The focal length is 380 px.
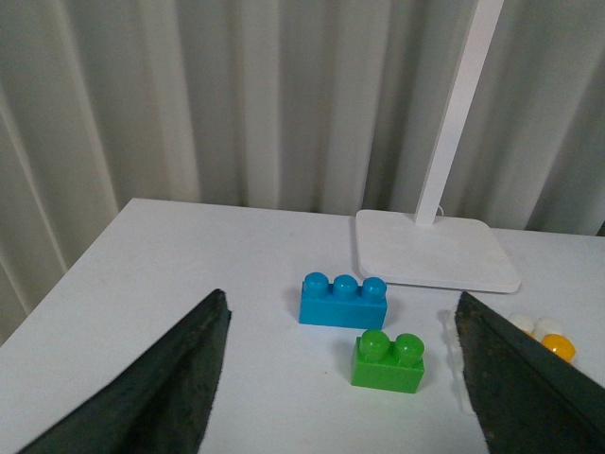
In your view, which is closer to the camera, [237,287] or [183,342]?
[183,342]

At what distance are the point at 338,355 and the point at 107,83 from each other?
0.553m

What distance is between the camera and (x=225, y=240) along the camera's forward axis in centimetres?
57.4

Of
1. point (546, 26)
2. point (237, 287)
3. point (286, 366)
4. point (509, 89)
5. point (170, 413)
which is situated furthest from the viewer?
point (509, 89)

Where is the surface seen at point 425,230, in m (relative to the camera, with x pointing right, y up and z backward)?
(0.200, 0.004, -0.607)

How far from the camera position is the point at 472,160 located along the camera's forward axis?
0.662 metres

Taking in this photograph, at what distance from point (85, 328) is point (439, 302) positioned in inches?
16.60

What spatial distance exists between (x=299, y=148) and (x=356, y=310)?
1.112 ft

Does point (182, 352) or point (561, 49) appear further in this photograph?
point (561, 49)

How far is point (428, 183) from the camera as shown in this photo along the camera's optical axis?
56.1 centimetres

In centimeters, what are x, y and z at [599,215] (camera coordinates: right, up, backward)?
(52.5, 3.1, -65.9)

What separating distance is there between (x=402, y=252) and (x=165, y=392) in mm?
512

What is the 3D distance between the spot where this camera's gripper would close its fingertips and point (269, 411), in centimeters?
28.1

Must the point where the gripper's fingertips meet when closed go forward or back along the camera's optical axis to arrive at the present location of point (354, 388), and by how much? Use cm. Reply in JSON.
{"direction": "forward", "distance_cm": 26.3}

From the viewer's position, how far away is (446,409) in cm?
35.2

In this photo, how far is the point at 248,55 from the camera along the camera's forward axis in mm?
560

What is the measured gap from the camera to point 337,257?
1.813 ft

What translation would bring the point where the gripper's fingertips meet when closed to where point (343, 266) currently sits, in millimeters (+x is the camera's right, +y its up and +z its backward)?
(49, -29, -435)

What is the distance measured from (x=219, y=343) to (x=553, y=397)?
69 mm

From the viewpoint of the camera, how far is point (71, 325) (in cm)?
41.9

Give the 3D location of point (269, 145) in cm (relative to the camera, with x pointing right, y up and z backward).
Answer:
(-5.3, 14.6, -63.1)

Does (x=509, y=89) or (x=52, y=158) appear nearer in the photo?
(x=509, y=89)

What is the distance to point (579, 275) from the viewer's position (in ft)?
1.835

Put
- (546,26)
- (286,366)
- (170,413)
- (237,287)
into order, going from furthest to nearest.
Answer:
(546,26) > (237,287) > (286,366) > (170,413)

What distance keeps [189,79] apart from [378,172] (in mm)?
354

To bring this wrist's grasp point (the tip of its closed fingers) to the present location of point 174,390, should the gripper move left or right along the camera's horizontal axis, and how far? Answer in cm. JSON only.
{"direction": "left", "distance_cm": 3.3}

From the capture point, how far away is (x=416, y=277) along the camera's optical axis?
0.497 m
